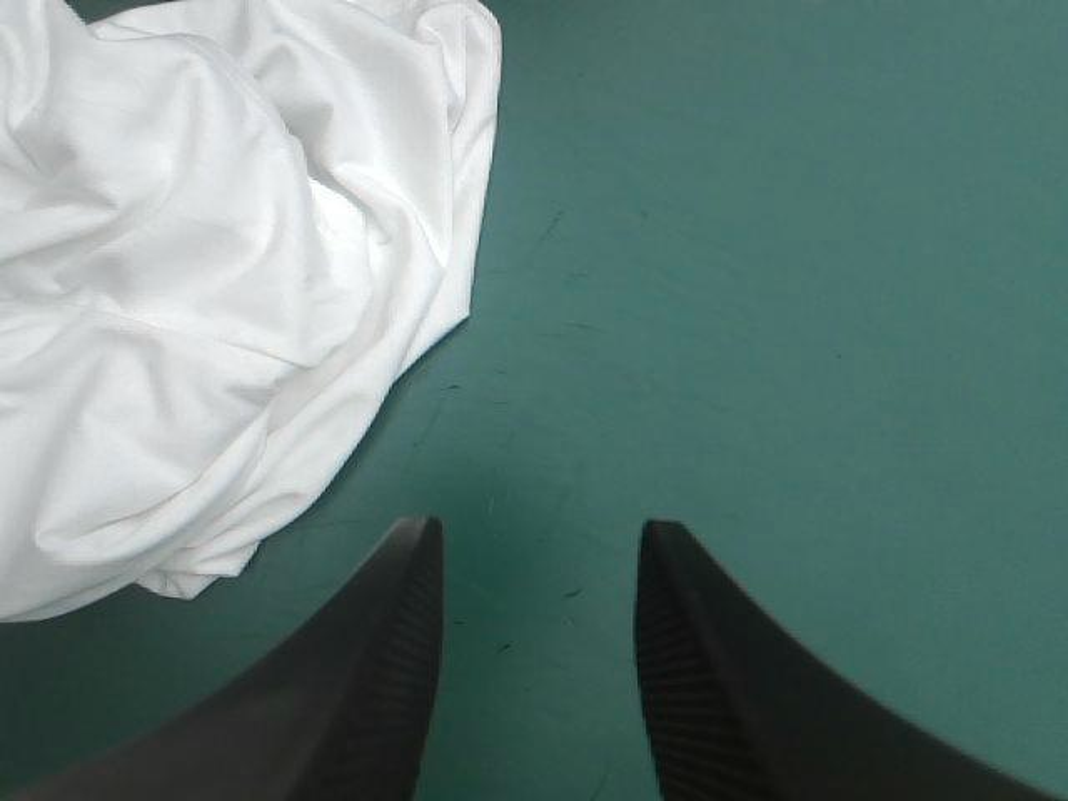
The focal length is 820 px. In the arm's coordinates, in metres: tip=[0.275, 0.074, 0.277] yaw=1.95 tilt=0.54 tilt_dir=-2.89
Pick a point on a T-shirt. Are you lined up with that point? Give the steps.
T-shirt: at (202, 284)
Going straight down, the gripper lands at: (490, 535)
Gap right in the picture ≈ -0.101 m
Gap up in the picture ≈ 0.083 m
Picture right, in the arm's axes = (cos(yaw), sin(yaw)) = (cos(1.95), sin(1.95)) = (-0.370, 0.929)
Picture up, in the arm's axes = (-sin(yaw), cos(yaw)) = (-0.929, -0.370)
Move = gap right × picture right + gap up × picture up = -0.101 × (-0.370, 0.929) + 0.083 × (-0.929, -0.370) = (-0.040, -0.125) m
Target = tip + move = (0.275, 0.074) + (-0.040, -0.125) = (0.235, -0.051) m
Distance to move = √((-0.040)² + (-0.125)²) = 0.131 m
Lined up (within 0.02 m)? 0.131 ≥ 0.02, so no
